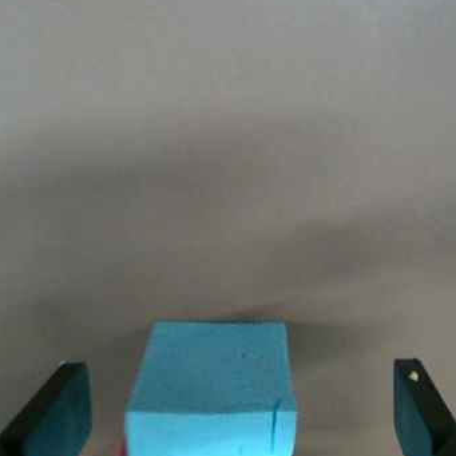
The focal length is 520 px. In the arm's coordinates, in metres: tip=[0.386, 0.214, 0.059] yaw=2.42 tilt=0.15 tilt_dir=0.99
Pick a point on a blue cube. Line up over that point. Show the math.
Blue cube: at (210, 407)
Spot straight below the gripper: (247, 276)
Gap right in the image: about -0.011 m
Gap up in the image: about -0.022 m
Image right, in the arm's axes = (cos(yaw), sin(yaw)) = (cos(2.42), sin(2.42)) = (-0.751, 0.661)
Image up, in the arm's axes = (-sin(yaw), cos(yaw)) = (-0.661, -0.751)
Move = gap right * image right + gap up * image up = -0.011 * (-0.751, 0.661) + (-0.022) * (-0.661, -0.751) = (0.023, 0.009) m
Target = tip + move = (0.386, 0.214) + (0.023, 0.009) = (0.409, 0.223) m
Length of the move = sqrt(0.023^2 + 0.009^2) = 0.025 m
Already lined up (within 0.02 m)? 0.025 >= 0.02, so no
